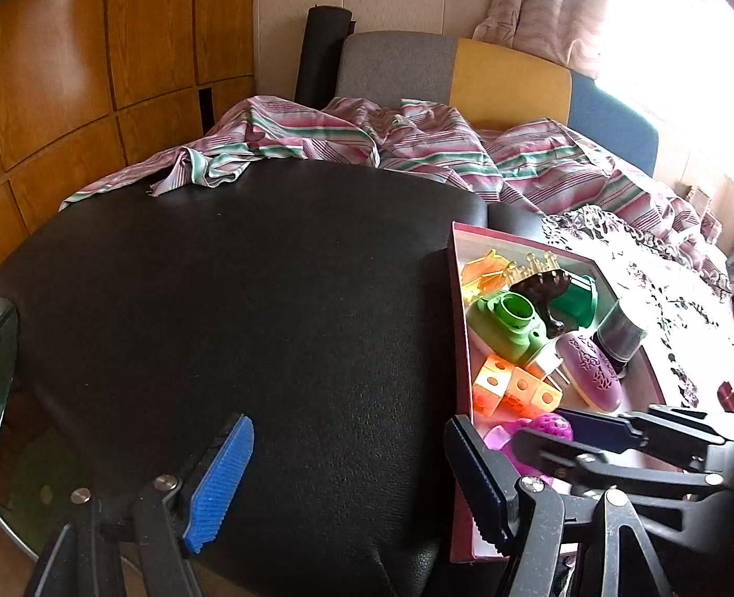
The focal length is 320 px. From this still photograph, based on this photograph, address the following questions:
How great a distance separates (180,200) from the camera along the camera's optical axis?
1.387 ft

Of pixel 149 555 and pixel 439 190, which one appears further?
pixel 439 190

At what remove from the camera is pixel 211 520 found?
0.063 m

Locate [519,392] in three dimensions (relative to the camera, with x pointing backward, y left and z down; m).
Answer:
(-0.180, -0.098, 0.057)

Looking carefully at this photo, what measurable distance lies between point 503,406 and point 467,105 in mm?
944

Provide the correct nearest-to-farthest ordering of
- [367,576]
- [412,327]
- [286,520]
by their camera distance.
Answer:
[367,576] < [286,520] < [412,327]

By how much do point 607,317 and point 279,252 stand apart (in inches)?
12.48

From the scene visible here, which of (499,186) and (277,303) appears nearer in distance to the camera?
(277,303)

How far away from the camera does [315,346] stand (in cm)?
22.9

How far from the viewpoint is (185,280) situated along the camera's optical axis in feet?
0.916

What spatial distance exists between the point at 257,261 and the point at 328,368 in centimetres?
14.7

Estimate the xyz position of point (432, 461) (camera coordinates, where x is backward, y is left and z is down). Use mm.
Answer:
(-169, -41, 96)

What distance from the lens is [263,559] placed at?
117mm

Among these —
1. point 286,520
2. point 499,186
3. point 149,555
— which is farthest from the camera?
point 499,186

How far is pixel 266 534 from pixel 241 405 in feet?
0.282

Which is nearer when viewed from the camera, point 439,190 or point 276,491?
point 276,491

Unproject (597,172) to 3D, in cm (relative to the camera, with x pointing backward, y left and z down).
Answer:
(-55.3, -53.4, -30.7)

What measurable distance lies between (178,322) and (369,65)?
101.5cm

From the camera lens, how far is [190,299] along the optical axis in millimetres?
259

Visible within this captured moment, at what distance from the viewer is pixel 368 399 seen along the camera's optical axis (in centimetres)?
20.0

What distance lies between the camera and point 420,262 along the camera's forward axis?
0.319m

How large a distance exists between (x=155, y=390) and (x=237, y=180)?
15.40 inches

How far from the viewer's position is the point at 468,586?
11.1 cm
